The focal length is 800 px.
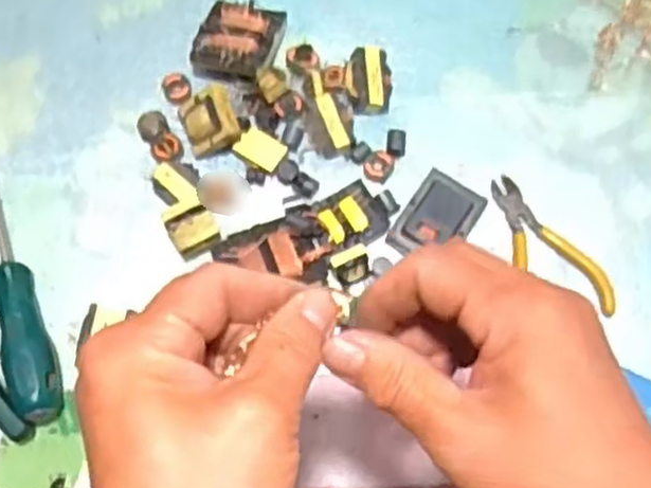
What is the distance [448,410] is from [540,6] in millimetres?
381

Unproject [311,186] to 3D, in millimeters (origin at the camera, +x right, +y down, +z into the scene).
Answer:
(-9, -36, 510)

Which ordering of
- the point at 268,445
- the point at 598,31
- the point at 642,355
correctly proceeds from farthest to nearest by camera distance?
the point at 598,31, the point at 642,355, the point at 268,445

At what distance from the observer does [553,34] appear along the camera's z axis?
1.782ft

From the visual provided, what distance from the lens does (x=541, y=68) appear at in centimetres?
53.8

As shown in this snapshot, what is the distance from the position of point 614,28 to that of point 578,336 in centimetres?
35.0

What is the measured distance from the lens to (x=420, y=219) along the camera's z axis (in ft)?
1.610

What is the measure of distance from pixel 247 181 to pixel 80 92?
13.1 centimetres

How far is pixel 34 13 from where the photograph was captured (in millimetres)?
554

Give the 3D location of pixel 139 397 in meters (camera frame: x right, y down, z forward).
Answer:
(-0.054, 0.045, 0.234)

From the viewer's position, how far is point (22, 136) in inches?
20.78

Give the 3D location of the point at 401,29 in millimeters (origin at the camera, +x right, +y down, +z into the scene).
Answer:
(52, -147, 553)

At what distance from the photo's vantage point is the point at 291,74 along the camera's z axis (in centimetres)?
53.1

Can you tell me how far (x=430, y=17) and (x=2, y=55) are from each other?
293 mm

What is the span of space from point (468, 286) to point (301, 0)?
350mm

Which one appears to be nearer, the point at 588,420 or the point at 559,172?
the point at 588,420

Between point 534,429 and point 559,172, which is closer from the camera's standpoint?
point 534,429

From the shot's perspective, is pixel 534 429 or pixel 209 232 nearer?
pixel 534 429

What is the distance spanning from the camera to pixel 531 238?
1.633 ft

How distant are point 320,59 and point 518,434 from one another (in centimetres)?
35.3

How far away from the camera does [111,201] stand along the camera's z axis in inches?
20.32

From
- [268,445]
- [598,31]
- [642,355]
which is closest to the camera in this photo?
[268,445]

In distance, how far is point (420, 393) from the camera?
25.9 centimetres
